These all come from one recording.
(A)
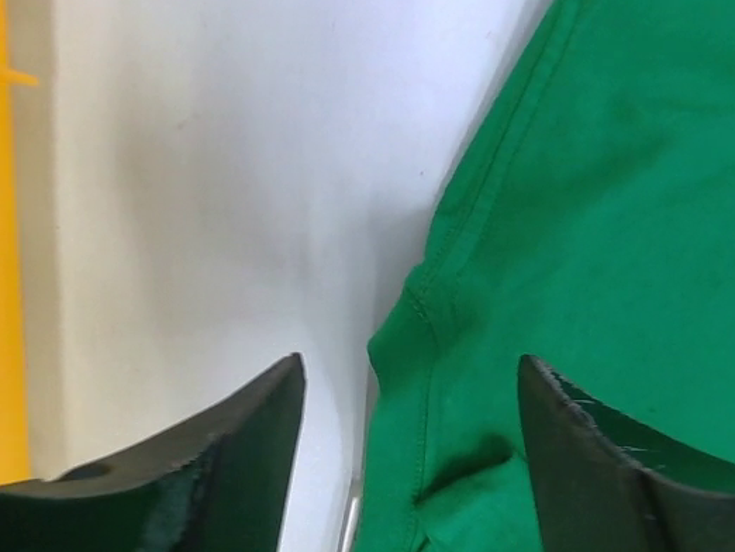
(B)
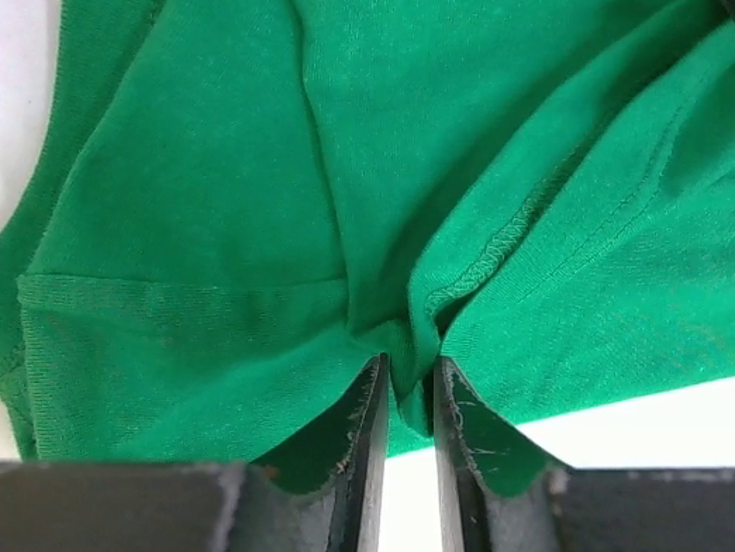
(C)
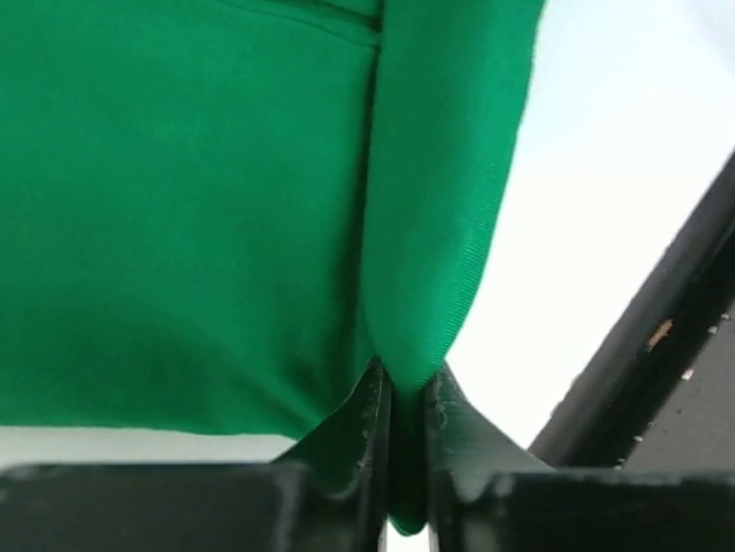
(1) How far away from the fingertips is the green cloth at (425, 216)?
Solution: About 4.2 cm.
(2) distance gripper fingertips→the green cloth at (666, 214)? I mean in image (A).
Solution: About 9.7 cm.
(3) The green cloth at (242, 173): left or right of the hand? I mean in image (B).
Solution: Left.
